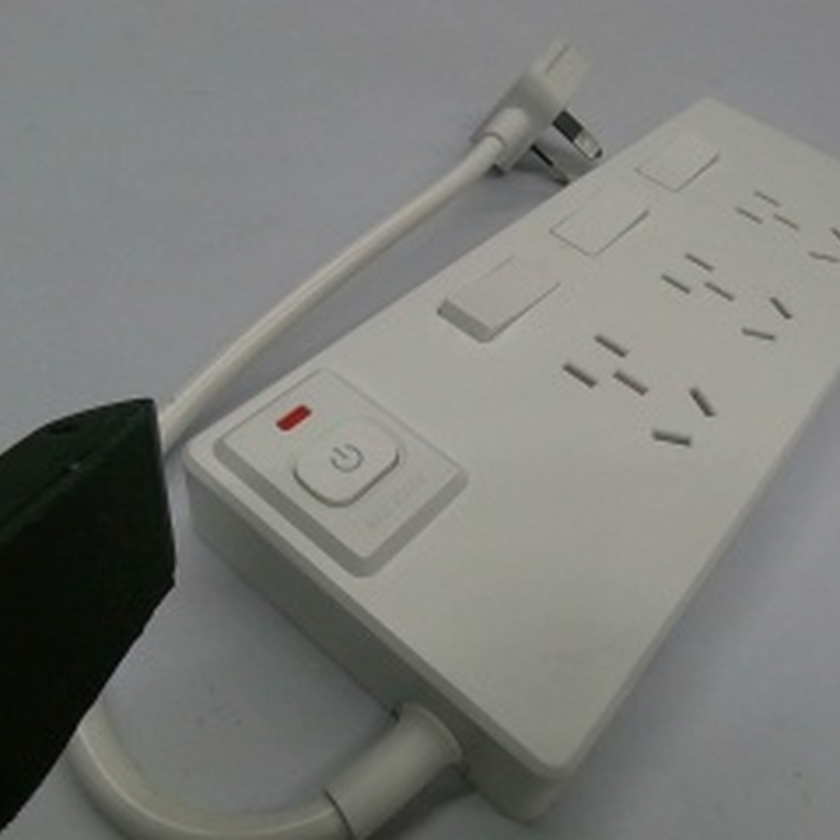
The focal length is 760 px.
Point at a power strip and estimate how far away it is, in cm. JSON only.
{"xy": [477, 491], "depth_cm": 14.0}
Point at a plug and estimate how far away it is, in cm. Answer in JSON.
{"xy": [526, 113], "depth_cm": 23.0}
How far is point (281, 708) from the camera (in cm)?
13.4
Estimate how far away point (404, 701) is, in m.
0.128
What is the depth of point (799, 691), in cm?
15.1
